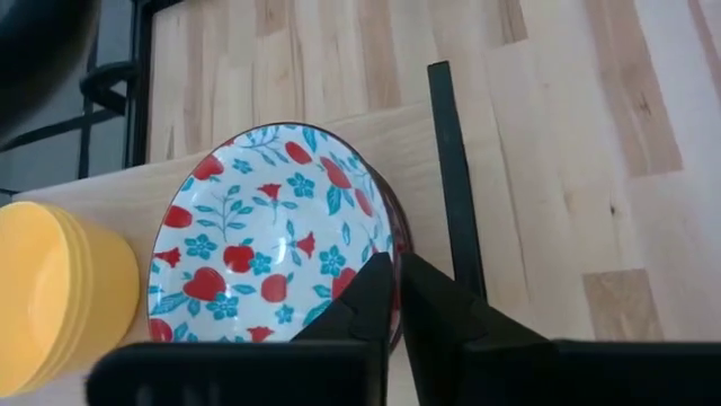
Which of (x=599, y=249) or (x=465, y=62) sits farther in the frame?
(x=465, y=62)

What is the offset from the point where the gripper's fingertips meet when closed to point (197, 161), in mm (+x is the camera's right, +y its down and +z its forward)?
(-133, -52, 160)

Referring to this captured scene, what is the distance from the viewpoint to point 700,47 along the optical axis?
0.992 feet

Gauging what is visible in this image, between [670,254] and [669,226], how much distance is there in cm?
2.2

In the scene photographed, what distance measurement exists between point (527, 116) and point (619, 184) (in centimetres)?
9.6

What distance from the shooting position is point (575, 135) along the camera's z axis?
0.32 metres

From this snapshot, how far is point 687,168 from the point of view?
0.29 meters

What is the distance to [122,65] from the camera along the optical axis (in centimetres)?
51.3

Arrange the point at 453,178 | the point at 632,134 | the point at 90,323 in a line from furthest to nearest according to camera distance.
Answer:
the point at 632,134
the point at 90,323
the point at 453,178

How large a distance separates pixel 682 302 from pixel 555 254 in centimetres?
9.2

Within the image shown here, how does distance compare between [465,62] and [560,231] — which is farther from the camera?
[465,62]

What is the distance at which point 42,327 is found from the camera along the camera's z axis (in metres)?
0.26

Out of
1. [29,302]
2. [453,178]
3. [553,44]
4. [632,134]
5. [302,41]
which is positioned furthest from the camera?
[302,41]

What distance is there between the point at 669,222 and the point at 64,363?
0.44m

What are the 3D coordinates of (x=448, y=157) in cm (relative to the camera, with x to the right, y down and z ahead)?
(4.2, -2.4, 18.0)

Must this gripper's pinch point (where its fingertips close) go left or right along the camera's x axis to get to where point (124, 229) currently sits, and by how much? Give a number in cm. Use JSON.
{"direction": "left", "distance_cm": 19.7}

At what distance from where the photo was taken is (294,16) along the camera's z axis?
17.97 inches

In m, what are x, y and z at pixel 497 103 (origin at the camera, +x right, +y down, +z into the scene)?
(0.130, -0.100, 0.351)

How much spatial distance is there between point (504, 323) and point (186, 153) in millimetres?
492

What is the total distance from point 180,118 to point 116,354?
0.53 m

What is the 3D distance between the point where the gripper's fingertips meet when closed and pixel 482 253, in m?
0.24

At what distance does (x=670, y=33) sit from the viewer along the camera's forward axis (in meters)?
0.31

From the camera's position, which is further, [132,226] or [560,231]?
[560,231]

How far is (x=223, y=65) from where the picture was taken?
482mm

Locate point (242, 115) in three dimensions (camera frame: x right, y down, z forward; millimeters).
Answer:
(-150, -114, 455)

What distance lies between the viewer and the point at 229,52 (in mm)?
483

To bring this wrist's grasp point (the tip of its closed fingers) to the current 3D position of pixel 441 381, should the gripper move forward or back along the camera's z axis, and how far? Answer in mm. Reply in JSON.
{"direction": "back", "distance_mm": 41}
